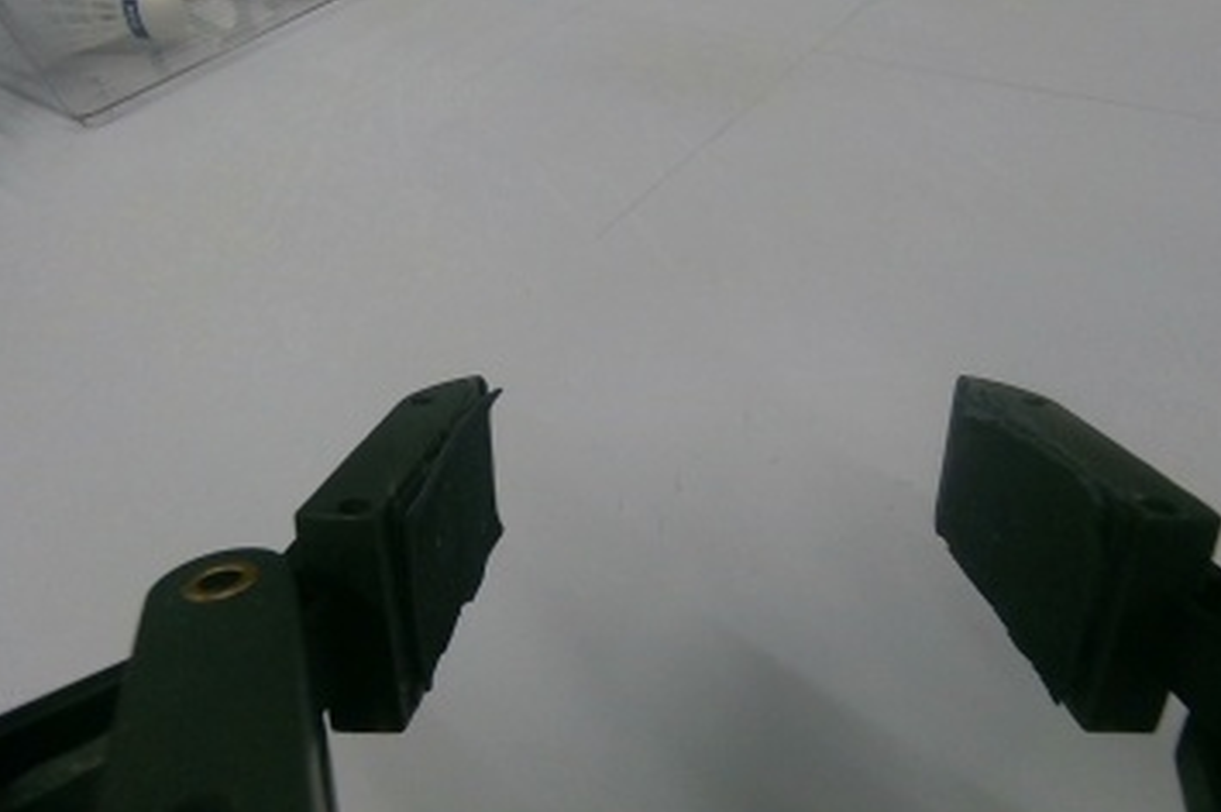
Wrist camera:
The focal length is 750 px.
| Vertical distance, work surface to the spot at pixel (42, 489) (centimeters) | 0.0 |
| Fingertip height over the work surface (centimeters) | 4.0 |
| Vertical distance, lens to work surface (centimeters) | 12.9 |
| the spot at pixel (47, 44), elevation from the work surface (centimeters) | 2.9 |
